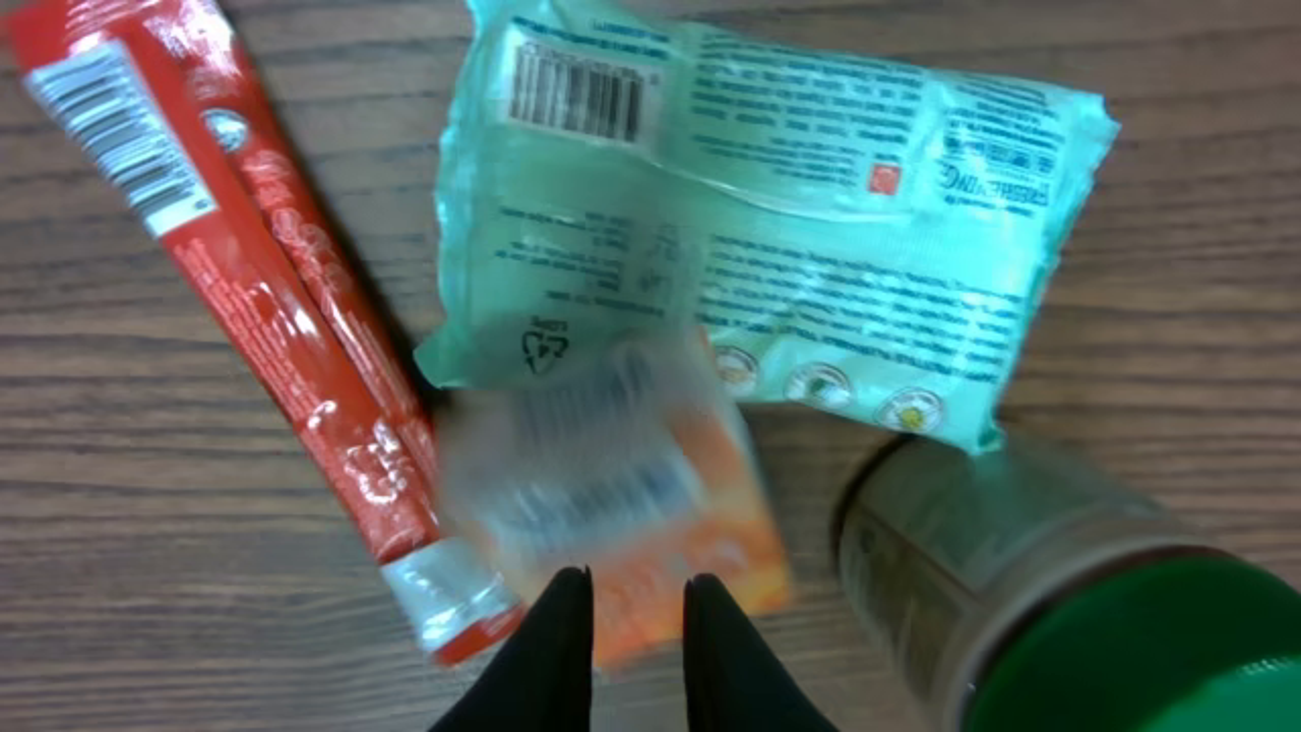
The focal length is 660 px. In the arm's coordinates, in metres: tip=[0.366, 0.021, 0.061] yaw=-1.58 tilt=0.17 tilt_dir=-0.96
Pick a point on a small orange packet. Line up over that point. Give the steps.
Small orange packet: at (621, 409)
Spot straight below the gripper: (628, 529)
Error right in the picture: about 0.000 m
Error up in the picture: about 0.017 m
Picture right, in the arm's axes = (cos(yaw), sin(yaw)) = (cos(-1.58), sin(-1.58)) = (-0.009, -1.000)
Picture up, in the arm's axes = (-sin(yaw), cos(yaw)) = (1.000, -0.009)
Move = error right * picture right + error up * picture up = 0.000 * (-0.009, -1.000) + 0.017 * (1.000, -0.009) = (0.017, 0.000) m
Goal = tip + move = (0.366, 0.021) + (0.017, 0.000) = (0.383, 0.021) m
Distance to move = sqrt(0.017^2 + 0.000^2) = 0.017 m
Already lined up (within 0.02 m)? 0.017 < 0.02, so yes
